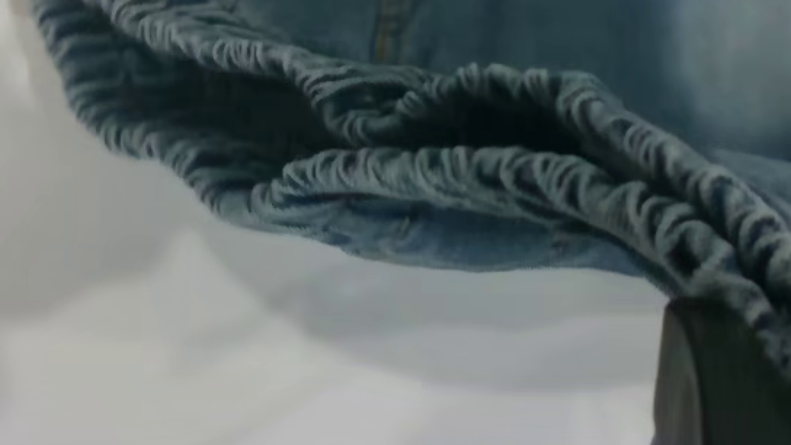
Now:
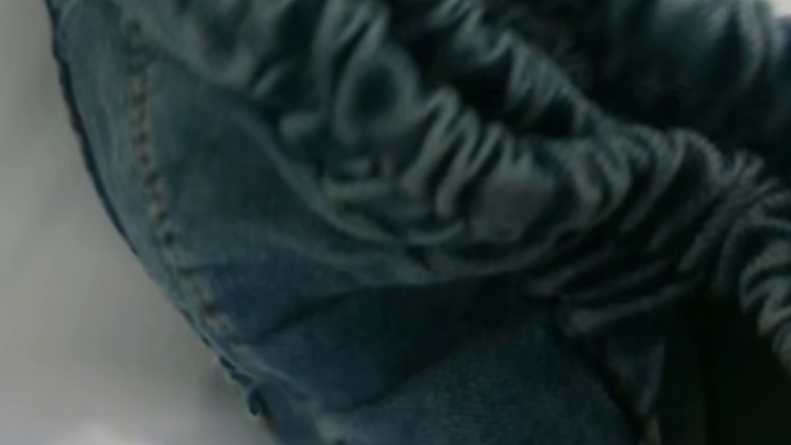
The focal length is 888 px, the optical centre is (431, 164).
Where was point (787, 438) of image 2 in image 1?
on the gripper
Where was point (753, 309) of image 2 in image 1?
on the gripper
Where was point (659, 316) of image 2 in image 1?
moved
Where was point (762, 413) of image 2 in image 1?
on the gripper
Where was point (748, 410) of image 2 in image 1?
on the gripper
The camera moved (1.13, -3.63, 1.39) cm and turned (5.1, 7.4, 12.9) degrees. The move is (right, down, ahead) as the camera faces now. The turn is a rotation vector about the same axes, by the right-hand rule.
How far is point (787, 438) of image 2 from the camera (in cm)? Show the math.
In image 1: it moves with the camera, so can't triangulate
Depth by eye ≈ 9.0 cm
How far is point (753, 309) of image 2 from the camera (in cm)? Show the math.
In image 1: it moves with the camera, so can't triangulate
Depth by eye ≈ 11.6 cm
